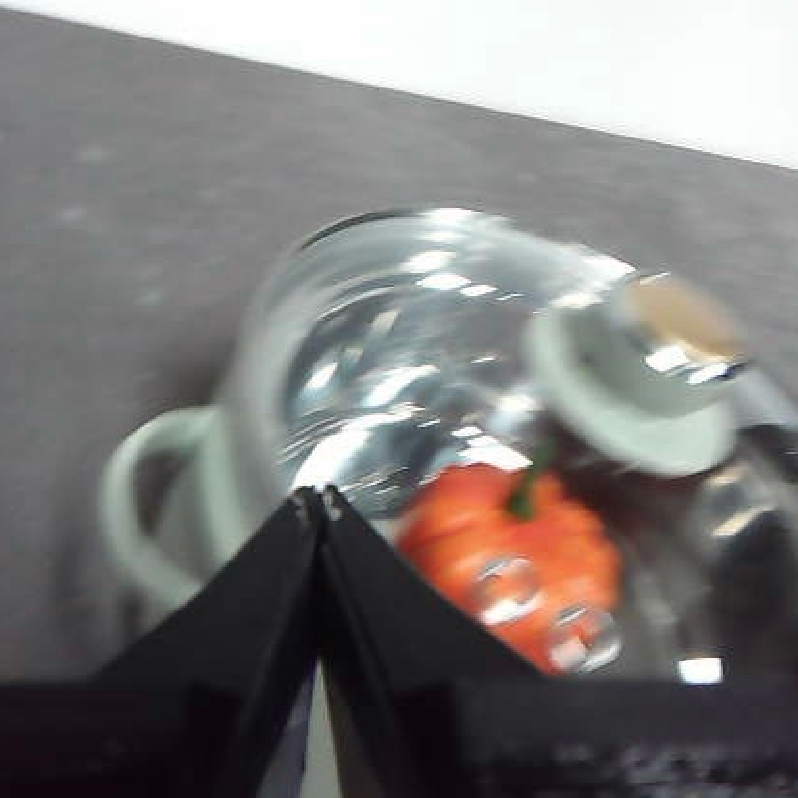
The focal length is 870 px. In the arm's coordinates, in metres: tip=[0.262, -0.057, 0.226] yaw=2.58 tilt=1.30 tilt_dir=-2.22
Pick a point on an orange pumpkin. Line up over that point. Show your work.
Orange pumpkin: pixel (512, 548)
Where the gripper would land: below the picture
Offset right in the picture: about 0.106 m
Offset up in the picture: about 0.106 m
Picture right, in the arm's axes = (cos(yaw), sin(yaw)) = (cos(2.58), sin(2.58)) = (-0.846, 0.533)
Picture up, in the arm's axes = (-sin(yaw), cos(yaw)) = (-0.533, -0.846)
Move = offset right * picture right + offset up * picture up = 0.106 * (-0.846, 0.533) + 0.106 * (-0.533, -0.846) = (-0.146, -0.033) m
Goal = tip + move = (0.262, -0.057) + (-0.146, -0.033) = (0.116, -0.090) m
Length of the move = sqrt((-0.146)^2 + (-0.033)^2) = 0.150 m
Lined up already (within 0.02 m)? 0.150 >= 0.02, so no
